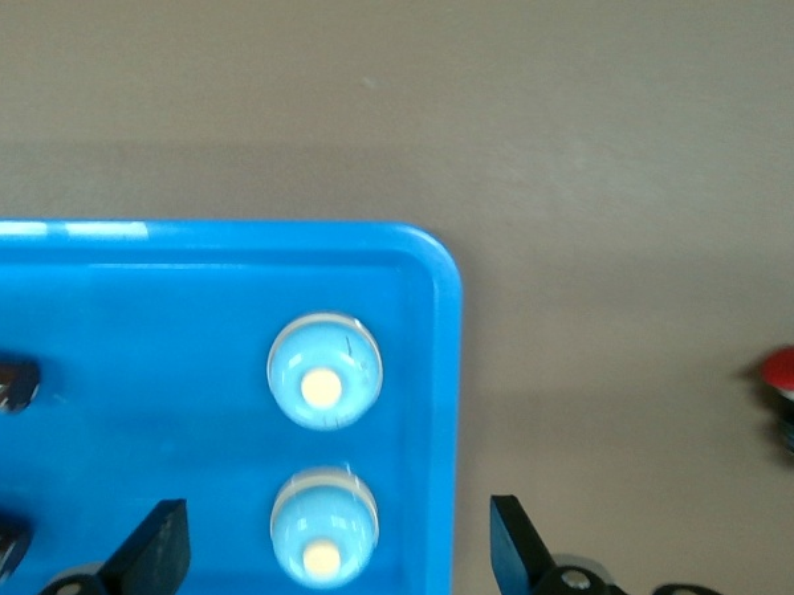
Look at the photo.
### Are my finger tips less than 90 mm off from the tray at 150,321? Answer yes or no.
No.

